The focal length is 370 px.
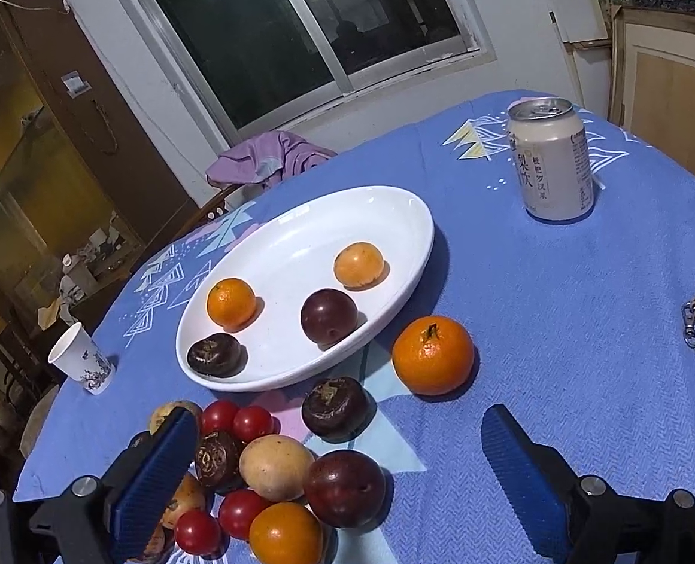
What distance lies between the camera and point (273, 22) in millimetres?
1184

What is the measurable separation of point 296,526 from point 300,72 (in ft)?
5.04

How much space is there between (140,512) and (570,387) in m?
0.19

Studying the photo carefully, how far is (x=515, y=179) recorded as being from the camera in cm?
33.7

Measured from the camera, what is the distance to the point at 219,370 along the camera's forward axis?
267 mm

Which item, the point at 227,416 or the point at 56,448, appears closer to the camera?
the point at 227,416

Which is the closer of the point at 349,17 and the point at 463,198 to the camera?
the point at 463,198

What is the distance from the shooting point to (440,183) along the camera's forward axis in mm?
392

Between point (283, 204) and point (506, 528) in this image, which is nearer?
point (506, 528)

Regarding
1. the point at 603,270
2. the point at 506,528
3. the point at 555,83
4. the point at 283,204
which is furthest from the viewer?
the point at 555,83

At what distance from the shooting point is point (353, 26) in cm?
117.3

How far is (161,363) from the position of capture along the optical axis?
1.228 feet

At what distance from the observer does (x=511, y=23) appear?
39.13 inches

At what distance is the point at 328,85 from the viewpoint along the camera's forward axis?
1333 millimetres

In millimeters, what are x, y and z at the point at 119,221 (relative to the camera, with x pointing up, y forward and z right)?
(233, 1145, -825)

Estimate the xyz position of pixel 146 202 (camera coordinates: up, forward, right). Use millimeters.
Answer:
(320, 1256, -772)

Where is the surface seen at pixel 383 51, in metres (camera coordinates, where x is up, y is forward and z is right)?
(0.903, 1.234, 0.142)

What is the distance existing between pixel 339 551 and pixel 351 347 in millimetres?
118

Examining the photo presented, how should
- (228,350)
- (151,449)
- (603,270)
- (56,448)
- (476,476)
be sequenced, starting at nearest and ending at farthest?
(151,449)
(476,476)
(603,270)
(228,350)
(56,448)

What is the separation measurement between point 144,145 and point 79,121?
1.149 ft

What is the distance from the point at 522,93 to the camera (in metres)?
0.48

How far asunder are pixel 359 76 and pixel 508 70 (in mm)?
574

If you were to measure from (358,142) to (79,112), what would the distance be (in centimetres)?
107.5
